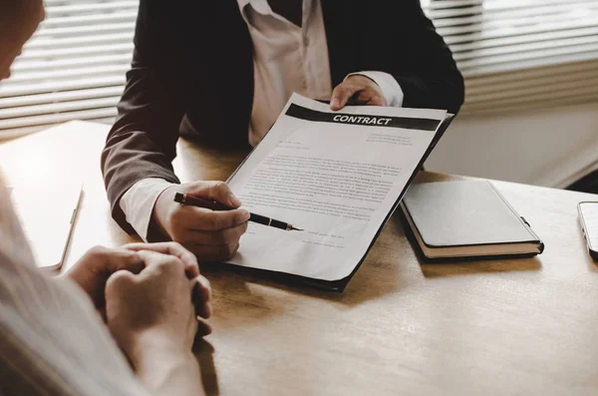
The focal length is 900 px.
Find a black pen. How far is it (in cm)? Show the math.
Position in the image: (223, 207)
Endpoints: (174, 195), (301, 230)
Size in the image = sqrt((301 - 174)**2 + (230 - 195)**2) = 132 px
Real size ~ 15.4 cm
Depth = focal length * real size / size in the image = 900 * 15.4 / 132 = 105.0 cm
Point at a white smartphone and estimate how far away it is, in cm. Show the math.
Position in the image: (589, 225)
Endpoints: (586, 202), (595, 259)
Size in the image = sqrt((595 - 586)**2 + (259 - 202)**2) = 58 px
Real size ~ 7.0 cm
Depth = focal length * real size / size in the image = 900 * 7.0 / 58 = 108.6 cm
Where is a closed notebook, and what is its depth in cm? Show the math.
Position in the image: (466, 221)
Endpoints: (401, 204), (543, 244)
Size in the image = sqrt((543 - 401)**2 + (244 - 204)**2) = 148 px
Real size ~ 17.8 cm
Depth = focal length * real size / size in the image = 900 * 17.8 / 148 = 108.2 cm
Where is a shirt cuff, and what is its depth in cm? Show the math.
Position in the image: (142, 203)
Endpoints: (133, 227), (152, 178)
Size in the image = sqrt((152 - 133)**2 + (227 - 178)**2) = 53 px
Real size ~ 6.7 cm
Depth = focal length * real size / size in the image = 900 * 6.7 / 53 = 113.8 cm
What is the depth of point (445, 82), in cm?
143.2
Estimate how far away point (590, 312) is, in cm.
94.8
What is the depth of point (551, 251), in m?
1.054
